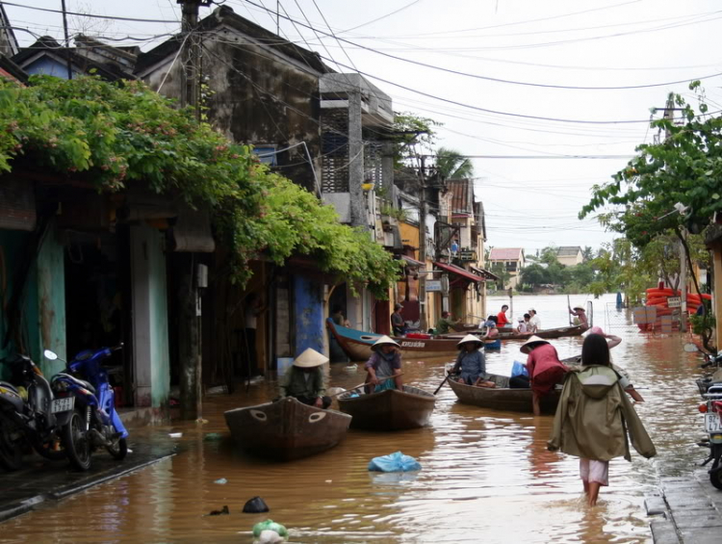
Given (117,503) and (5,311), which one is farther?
(5,311)

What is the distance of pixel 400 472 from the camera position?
1047 centimetres

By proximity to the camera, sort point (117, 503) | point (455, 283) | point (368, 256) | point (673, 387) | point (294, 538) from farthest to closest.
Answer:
point (455, 283) > point (368, 256) > point (673, 387) > point (117, 503) > point (294, 538)

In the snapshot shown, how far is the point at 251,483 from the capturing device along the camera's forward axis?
9938 mm

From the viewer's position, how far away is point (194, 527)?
7.91 metres

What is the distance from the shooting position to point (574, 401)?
8.36 metres

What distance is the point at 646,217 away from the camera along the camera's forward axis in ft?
74.3

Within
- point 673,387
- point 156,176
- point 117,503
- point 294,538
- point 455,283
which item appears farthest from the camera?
point 455,283

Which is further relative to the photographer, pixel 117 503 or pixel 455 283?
pixel 455 283

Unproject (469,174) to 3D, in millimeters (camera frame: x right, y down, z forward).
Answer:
(6883, -6180, 61875)

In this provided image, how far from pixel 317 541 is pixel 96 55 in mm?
22309

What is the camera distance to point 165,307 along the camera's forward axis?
49.1 feet

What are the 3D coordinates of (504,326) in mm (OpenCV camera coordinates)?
(6426, 2450, 43469)

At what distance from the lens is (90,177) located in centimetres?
1087

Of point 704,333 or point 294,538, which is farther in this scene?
point 704,333

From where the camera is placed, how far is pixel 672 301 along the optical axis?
38.7 metres

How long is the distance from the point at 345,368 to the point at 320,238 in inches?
287

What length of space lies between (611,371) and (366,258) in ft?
55.8

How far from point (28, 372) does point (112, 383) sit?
474cm

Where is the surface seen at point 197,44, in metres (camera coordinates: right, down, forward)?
(-2.47, -3.44, 14.75)

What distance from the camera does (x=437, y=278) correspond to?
49594 mm

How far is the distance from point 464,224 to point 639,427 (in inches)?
2191

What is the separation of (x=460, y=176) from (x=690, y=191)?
49620 mm
